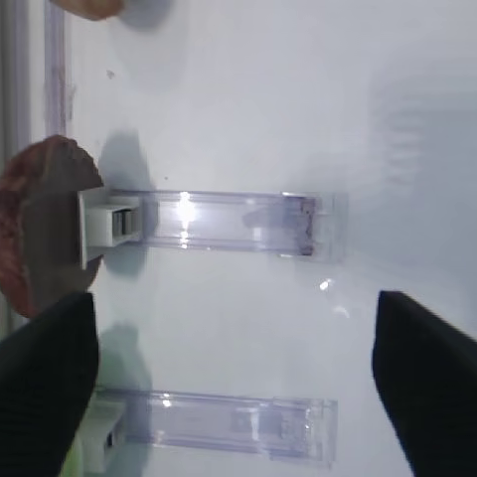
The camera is 27.6 centimetres above the tabletop.
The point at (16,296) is 8.8 centimetres above the tabletop.
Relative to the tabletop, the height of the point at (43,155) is 7.0 centimetres.
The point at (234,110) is 0.0 centimetres above the tabletop.
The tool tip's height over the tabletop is 16.0 centimetres.
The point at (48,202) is 7.1 centimetres above the tabletop.
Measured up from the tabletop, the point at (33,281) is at 8.3 centimetres.
